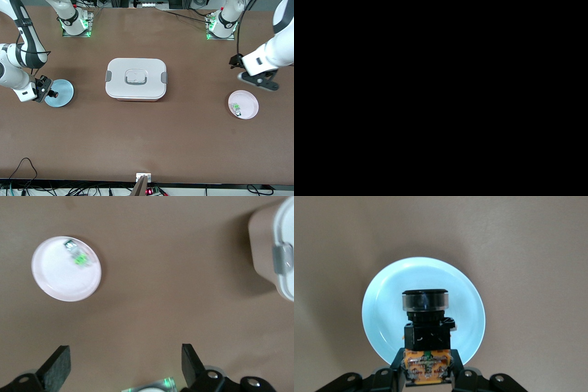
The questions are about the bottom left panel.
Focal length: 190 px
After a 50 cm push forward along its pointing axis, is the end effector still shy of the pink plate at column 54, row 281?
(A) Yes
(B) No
B
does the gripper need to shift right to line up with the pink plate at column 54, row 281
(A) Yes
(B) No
B
